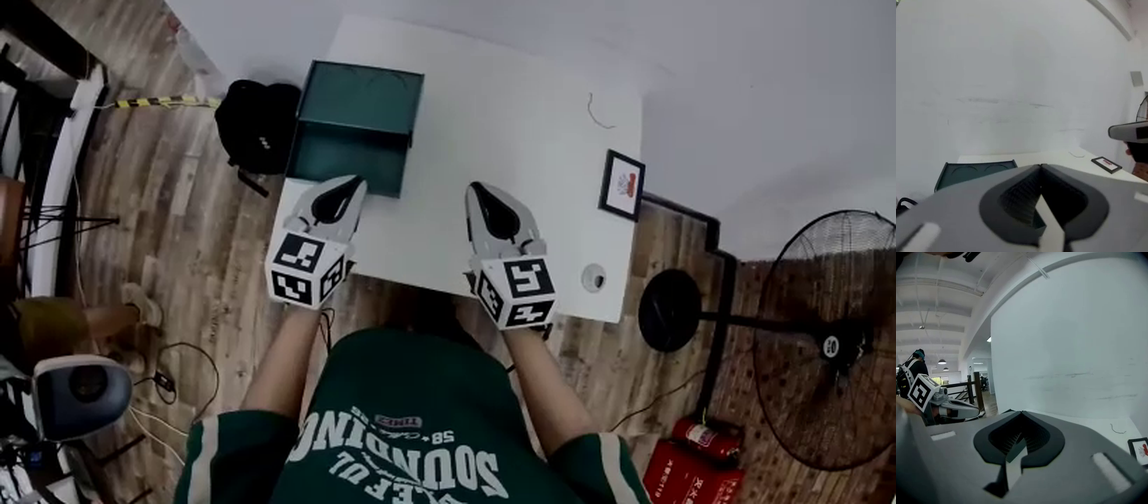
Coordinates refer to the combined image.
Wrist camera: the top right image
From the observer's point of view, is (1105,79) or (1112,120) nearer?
(1105,79)

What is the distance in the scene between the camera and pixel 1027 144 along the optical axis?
60.4 cm

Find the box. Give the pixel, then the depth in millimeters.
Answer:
(975, 173), 311 millimeters

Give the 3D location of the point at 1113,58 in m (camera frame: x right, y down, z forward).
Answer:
(0.886, -0.647, 0.684)

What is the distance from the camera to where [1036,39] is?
0.469 m

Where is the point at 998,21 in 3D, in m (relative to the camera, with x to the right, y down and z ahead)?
(-0.141, -0.518, 0.391)

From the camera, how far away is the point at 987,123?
1.684ft

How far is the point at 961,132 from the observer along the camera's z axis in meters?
0.487

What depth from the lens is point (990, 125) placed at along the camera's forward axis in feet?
1.705

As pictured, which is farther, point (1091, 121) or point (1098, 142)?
point (1098, 142)

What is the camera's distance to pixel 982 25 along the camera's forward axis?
14.88 inches

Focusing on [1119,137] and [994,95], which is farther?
[994,95]

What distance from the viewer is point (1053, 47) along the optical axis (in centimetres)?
50.6

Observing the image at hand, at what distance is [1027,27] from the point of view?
1.425ft

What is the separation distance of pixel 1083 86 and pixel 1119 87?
2.005 feet

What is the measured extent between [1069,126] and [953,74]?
725 mm

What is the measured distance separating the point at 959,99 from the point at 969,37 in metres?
0.298

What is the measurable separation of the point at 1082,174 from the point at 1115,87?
46.18 inches
